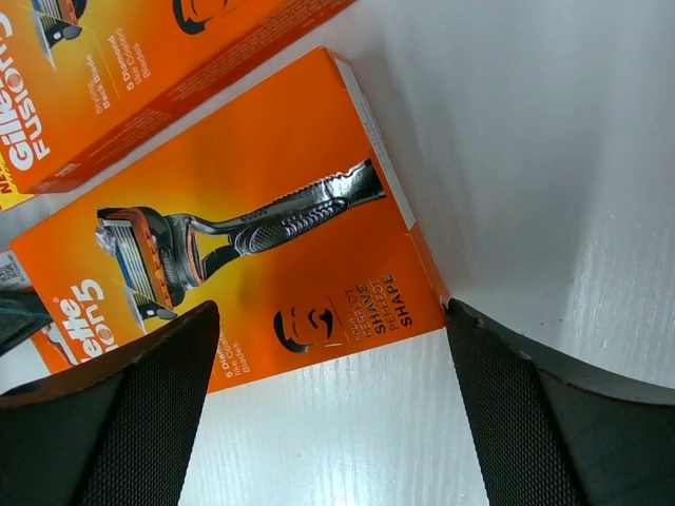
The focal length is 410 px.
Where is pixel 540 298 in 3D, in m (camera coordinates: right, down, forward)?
(0.074, 0.016, 0.148)

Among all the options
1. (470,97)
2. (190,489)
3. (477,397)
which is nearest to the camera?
(477,397)

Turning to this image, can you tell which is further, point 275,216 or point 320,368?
point 320,368

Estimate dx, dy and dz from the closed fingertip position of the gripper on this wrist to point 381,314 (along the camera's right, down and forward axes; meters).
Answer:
(0.017, 0.000, -0.008)

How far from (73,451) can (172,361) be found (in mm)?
39

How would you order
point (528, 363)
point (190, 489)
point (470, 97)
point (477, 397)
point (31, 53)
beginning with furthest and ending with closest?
point (190, 489), point (31, 53), point (470, 97), point (477, 397), point (528, 363)

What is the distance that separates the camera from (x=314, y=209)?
138mm

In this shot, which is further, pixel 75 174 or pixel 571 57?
pixel 75 174

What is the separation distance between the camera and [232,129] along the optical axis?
0.468 feet

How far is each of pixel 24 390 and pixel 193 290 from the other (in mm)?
93

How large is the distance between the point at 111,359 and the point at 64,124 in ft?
0.42

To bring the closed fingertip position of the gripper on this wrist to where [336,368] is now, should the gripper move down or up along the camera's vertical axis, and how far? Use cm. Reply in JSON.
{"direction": "down", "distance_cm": 3.0}

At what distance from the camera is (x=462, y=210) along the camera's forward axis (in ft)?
0.49

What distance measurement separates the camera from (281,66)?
16.1 cm

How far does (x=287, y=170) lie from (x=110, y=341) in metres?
0.12

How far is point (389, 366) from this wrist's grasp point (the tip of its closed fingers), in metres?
0.04

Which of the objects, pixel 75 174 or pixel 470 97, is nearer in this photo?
pixel 470 97

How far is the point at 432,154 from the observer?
0.491ft

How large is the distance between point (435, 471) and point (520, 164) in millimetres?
131

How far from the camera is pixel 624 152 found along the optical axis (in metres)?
0.13

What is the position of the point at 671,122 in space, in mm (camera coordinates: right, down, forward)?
(103, -40, 125)

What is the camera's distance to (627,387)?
7.3cm

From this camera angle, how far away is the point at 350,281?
5.56 inches

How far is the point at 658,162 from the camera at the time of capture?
0.13 metres

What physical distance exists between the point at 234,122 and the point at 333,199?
0.146 feet

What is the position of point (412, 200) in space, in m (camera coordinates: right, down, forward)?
(0.029, -0.020, 0.155)

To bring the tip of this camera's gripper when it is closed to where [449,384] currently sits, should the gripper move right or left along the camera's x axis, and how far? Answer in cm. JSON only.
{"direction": "right", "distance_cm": 4.8}
